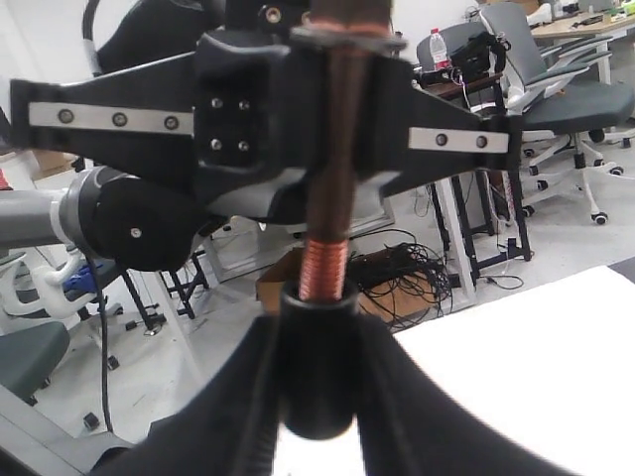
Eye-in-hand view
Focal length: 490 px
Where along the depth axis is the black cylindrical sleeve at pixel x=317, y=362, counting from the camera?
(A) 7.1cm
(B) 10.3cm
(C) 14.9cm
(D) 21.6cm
(B) 10.3cm

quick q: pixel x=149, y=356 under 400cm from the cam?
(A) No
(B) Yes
(B) Yes

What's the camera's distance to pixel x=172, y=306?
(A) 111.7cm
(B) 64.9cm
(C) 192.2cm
(C) 192.2cm

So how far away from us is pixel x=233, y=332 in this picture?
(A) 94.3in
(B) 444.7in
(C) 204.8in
(A) 94.3in

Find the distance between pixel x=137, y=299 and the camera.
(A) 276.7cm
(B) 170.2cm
(A) 276.7cm

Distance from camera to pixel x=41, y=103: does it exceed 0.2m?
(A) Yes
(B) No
(B) No

